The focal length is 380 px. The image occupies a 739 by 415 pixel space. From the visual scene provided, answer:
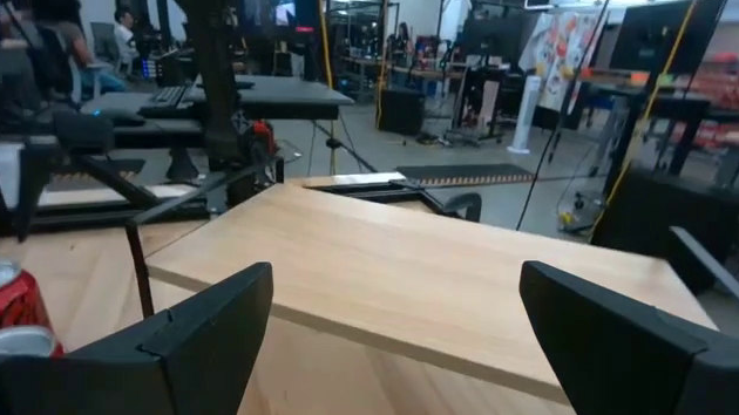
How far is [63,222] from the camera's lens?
590mm

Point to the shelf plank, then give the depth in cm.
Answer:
(427,278), 29.6 cm

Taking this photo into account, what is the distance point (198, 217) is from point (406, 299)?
1.647ft

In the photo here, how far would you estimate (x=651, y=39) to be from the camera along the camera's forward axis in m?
2.309

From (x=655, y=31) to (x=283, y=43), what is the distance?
2.328 meters

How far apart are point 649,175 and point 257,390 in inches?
94.40

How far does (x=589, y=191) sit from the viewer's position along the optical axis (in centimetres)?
323.8

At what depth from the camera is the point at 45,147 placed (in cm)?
29.3

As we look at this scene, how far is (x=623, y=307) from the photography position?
7.5 centimetres

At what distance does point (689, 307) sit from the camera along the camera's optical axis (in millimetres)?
289

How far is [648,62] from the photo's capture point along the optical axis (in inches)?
93.48

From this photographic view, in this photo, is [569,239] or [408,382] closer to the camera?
[408,382]

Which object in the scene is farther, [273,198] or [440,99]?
[440,99]

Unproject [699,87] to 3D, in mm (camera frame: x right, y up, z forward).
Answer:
(2905, 1058, 3369)

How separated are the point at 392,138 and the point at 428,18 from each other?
160.8cm

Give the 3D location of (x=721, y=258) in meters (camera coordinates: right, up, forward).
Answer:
(1.764, -0.255, 1.910)

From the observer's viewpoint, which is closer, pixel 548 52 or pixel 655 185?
pixel 655 185

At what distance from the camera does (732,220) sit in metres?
1.859
